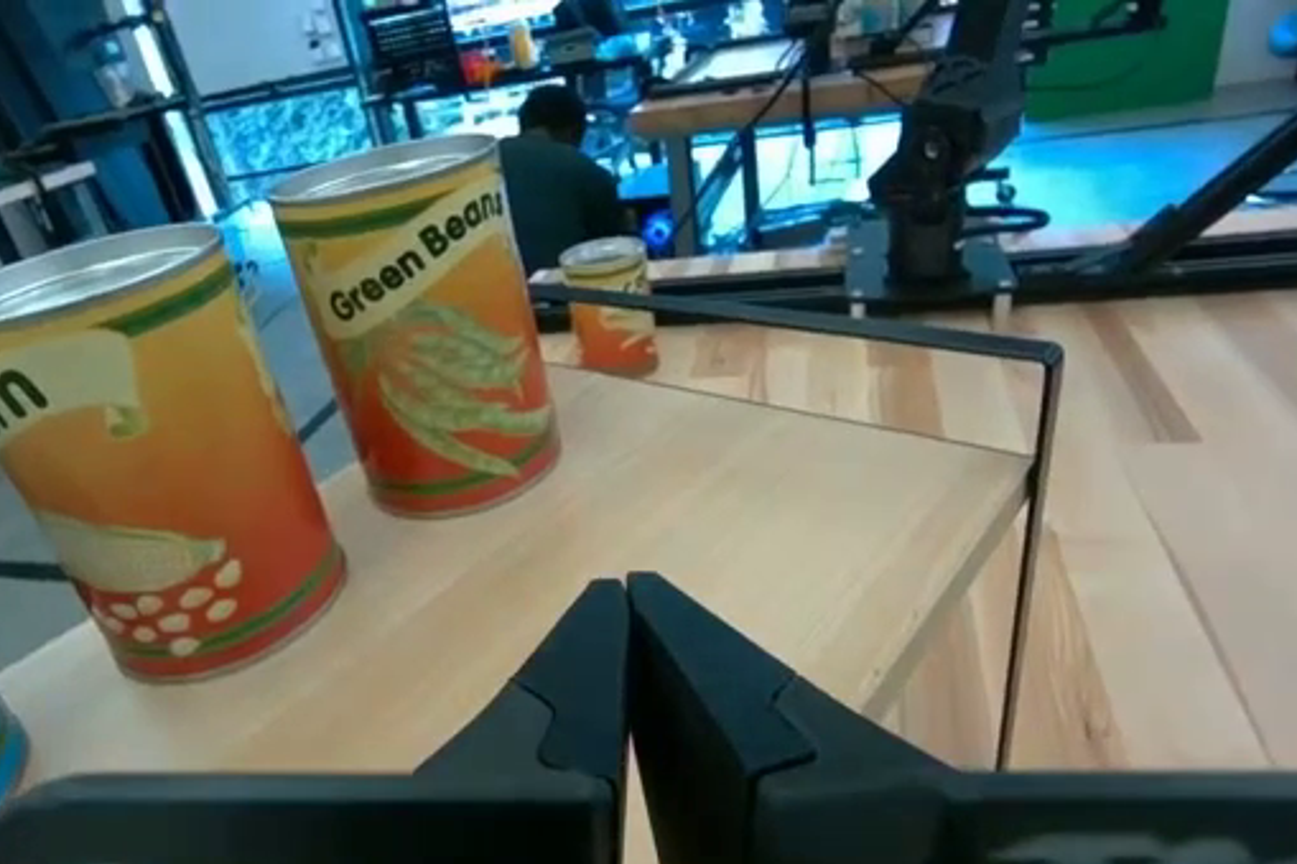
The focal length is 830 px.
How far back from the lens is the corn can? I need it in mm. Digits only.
180

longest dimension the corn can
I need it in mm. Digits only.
115

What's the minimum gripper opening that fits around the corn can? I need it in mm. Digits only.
61

